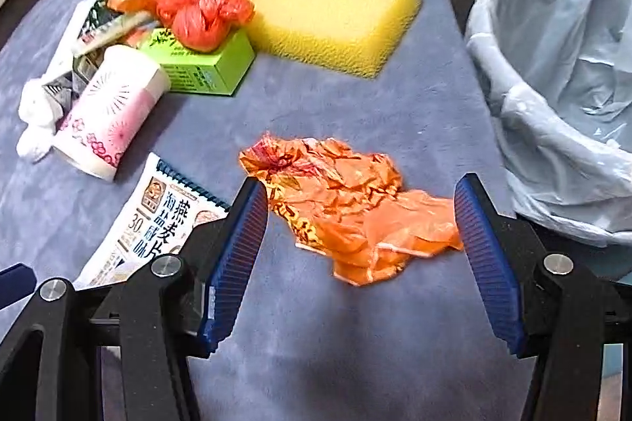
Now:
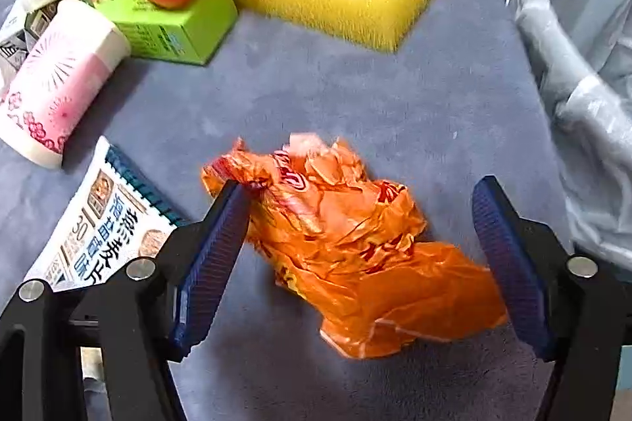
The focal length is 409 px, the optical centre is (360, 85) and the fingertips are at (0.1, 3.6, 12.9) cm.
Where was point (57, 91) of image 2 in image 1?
[115, 116]
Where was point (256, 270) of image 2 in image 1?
[280, 236]
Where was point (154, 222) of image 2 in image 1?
[204, 205]
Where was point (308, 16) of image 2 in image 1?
[310, 55]
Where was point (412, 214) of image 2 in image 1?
[393, 172]
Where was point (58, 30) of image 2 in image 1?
[112, 70]
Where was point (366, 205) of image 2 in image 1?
[363, 166]
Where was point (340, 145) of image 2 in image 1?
[339, 140]
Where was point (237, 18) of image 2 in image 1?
[255, 59]
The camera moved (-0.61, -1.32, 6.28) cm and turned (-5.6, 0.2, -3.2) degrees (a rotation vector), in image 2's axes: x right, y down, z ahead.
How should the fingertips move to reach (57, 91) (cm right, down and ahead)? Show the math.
In image 1: (115, 116)
Lens distortion: too large to triangulate
Depth ~ 16.2 cm
Right of the camera ~ -15.1 cm
Down from the camera ~ 0.3 cm
From the fingertips = (right, down, depth) - fingertips = (-15.1, 0.3, 16.2) - (0.1, 3.6, 12.9) = (-15.2, -3.3, 3.3) cm
Between the fingers? no
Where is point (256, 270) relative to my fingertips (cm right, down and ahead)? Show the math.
In image 1: (280, 236)
Lens distortion: too large to triangulate
Depth ~ 13.5 cm
Right of the camera ~ -3.8 cm
Down from the camera ~ 6.8 cm
From the fingertips = (right, down, depth) - fingertips = (-3.8, 6.8, 13.5) - (0.1, 3.6, 12.9) = (-3.9, 3.2, 0.6) cm
Between the fingers? no
